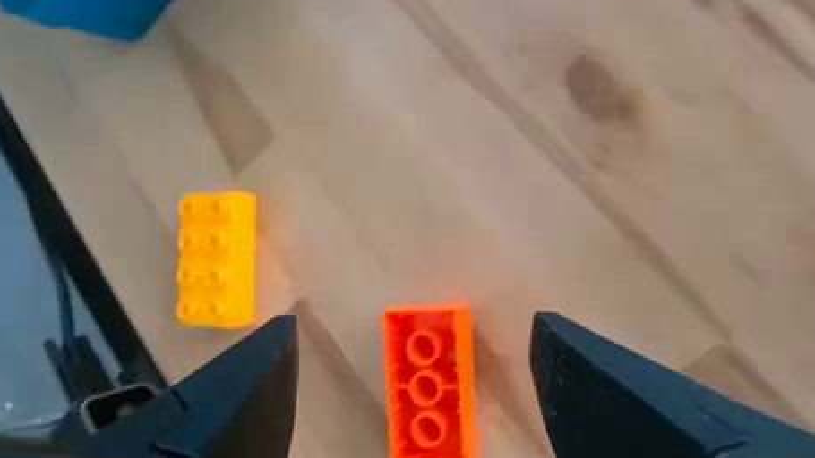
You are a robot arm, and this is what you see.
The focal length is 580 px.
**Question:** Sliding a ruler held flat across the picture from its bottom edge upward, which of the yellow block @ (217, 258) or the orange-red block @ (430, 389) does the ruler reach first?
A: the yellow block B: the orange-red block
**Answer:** B

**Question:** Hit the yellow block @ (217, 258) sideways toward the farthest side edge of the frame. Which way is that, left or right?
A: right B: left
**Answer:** A

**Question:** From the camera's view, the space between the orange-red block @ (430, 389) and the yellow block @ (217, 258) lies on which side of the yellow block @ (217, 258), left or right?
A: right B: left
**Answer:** A

